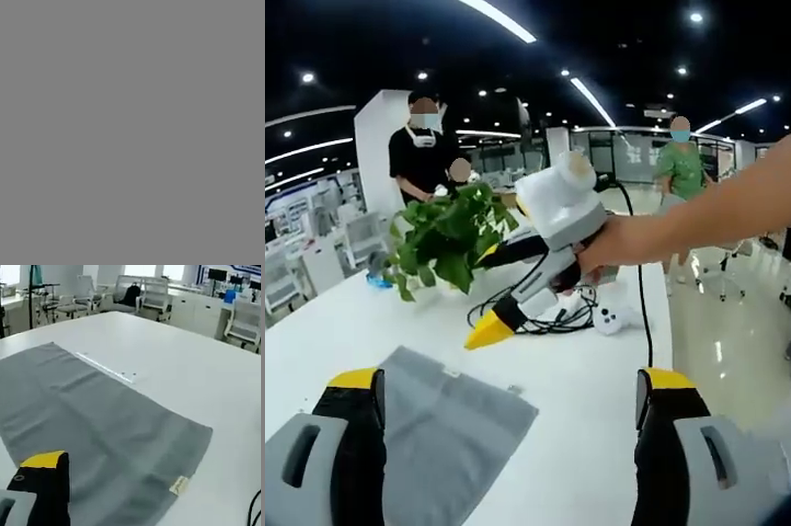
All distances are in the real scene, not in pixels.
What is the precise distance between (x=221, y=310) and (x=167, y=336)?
1.849m

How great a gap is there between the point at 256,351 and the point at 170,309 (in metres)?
1.452

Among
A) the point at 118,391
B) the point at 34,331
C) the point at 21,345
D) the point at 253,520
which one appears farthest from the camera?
the point at 34,331

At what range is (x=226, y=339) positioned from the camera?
2634 millimetres

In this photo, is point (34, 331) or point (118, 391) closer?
point (118, 391)

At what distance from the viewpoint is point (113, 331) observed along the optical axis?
2.967 ft

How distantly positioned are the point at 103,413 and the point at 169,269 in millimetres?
6877

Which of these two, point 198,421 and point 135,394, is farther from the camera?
point 135,394

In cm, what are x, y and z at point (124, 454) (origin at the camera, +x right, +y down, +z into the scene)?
(-1.4, 10.8, 34.1)

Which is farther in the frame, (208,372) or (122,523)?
(208,372)

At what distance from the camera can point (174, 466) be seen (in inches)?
12.55

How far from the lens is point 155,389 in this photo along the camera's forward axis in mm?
515

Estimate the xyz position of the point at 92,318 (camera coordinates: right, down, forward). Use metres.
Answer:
(-0.249, -0.470, 1.116)

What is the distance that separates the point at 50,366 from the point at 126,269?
5.615 metres

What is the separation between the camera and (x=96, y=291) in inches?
141.91

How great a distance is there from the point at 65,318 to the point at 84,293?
0.688m

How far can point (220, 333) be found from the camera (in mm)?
2470

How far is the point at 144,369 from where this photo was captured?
0.601m

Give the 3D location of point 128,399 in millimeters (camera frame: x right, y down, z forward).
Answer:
(-6, 10, 475)

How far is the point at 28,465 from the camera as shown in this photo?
0.283 feet

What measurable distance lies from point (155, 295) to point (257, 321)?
5.289 ft

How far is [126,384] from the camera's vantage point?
0.527 meters

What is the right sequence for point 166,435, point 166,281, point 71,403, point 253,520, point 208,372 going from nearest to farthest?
1. point 253,520
2. point 166,435
3. point 71,403
4. point 208,372
5. point 166,281
